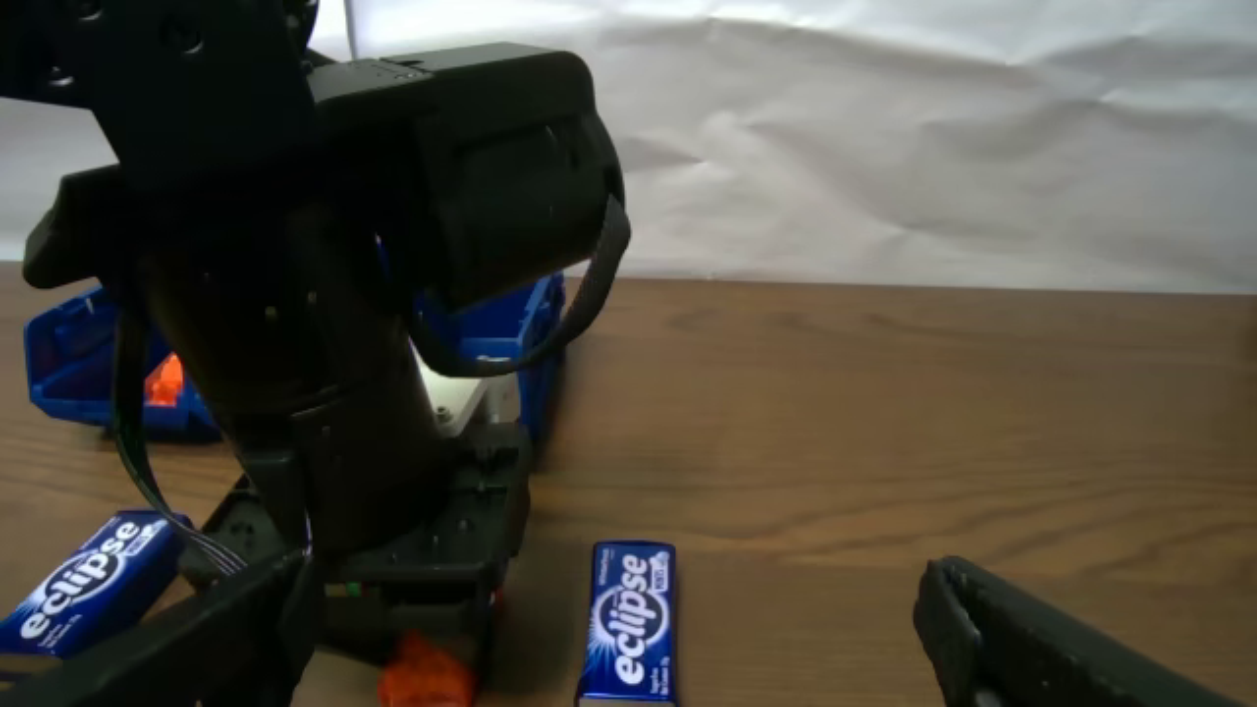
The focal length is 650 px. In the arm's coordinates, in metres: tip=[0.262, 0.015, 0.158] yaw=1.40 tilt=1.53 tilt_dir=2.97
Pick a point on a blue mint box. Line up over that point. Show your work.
Blue mint box: at (631, 649)
Where the gripper would land: below the image
Offset right in the image ≈ -0.001 m
Offset up in the image ≈ 0.089 m
Image right, in the arm's axes = (cos(yaw), sin(yaw)) = (cos(1.40), sin(1.40)) = (0.170, 0.985)
Image up, in the arm's axes = (-sin(yaw), cos(yaw)) = (-0.985, 0.170)
Move = offset right × image right + offset up × image up = -0.001 × (0.170, 0.985) + 0.089 × (-0.985, 0.170) = (-0.088, 0.014) m
Target = tip + move = (0.262, 0.015) + (-0.088, 0.014) = (0.174, 0.029) m
Length of the move = √((-0.088)² + 0.014²) = 0.089 m
Lined up before moving (within 0.02 m)? 0.089 ≥ 0.02, so no
